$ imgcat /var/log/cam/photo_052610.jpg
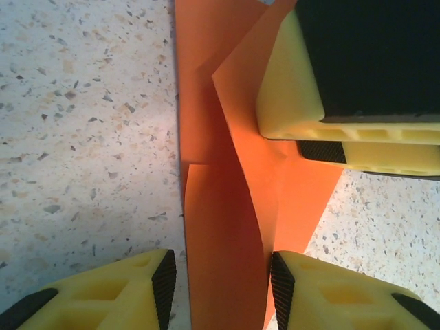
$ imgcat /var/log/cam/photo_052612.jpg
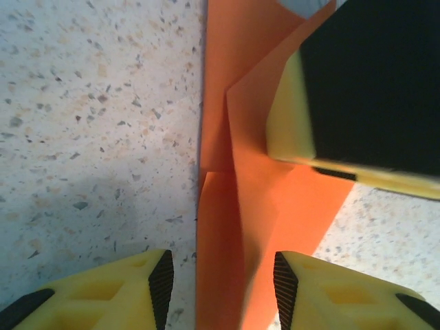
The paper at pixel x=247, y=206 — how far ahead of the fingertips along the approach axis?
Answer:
3.0 centimetres.
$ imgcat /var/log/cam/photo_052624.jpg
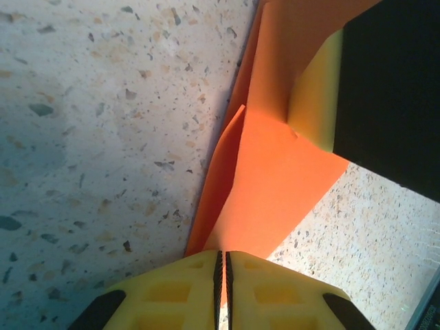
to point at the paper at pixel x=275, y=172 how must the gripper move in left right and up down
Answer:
Right by 2.2 centimetres, up by 1.8 centimetres.
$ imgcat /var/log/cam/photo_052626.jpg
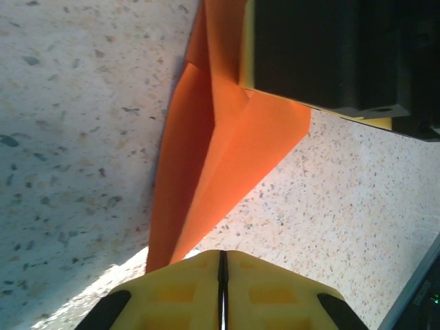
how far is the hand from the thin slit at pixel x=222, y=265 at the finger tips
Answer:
1.5 centimetres.
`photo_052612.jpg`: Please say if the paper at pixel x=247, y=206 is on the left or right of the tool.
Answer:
Right.
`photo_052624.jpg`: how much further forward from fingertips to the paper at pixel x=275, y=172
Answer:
3.3 centimetres.
